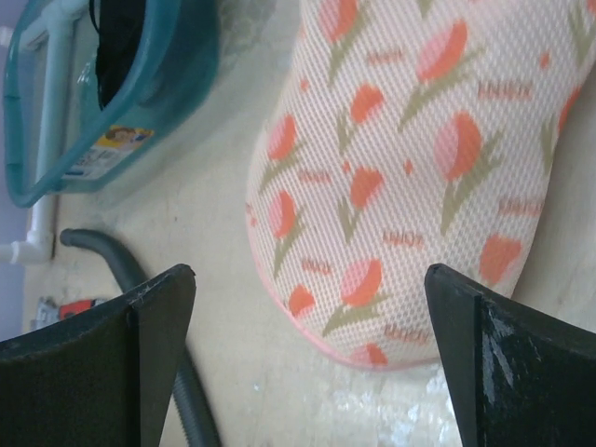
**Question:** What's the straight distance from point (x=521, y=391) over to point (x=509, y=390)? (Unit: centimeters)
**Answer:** Looks like 0.6 centimetres.

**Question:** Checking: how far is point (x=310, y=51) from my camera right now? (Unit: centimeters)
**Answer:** Around 23.6 centimetres.

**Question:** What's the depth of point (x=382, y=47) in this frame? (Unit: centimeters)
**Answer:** I'd say 20.5 centimetres.

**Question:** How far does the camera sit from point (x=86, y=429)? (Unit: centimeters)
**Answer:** 8.1 centimetres.

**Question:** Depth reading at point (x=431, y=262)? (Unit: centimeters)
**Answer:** Approximately 17.8 centimetres.

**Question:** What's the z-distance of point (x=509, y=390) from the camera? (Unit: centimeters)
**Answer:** It's roughly 8.5 centimetres from the lens.

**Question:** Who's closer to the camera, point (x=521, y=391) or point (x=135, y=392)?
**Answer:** Should be point (x=521, y=391).

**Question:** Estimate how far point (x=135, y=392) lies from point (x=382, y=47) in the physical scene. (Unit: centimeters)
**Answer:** Straight line: 18.7 centimetres.

